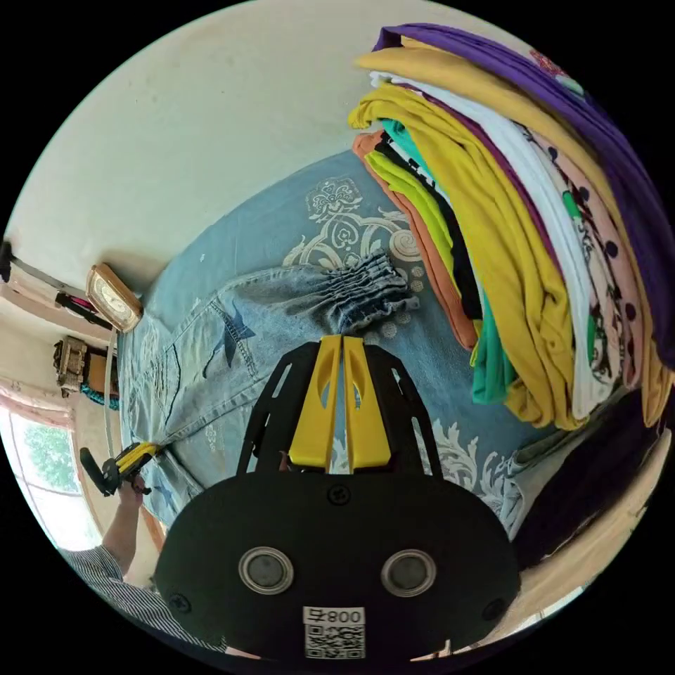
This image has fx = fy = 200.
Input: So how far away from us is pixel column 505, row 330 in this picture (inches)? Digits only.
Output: 3.5
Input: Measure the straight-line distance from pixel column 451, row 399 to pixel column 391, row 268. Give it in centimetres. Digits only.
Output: 18.6
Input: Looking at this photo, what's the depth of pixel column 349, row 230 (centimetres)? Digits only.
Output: 30.5
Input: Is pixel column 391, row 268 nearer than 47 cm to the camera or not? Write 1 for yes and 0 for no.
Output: 1
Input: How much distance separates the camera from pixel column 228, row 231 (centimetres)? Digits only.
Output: 45.6
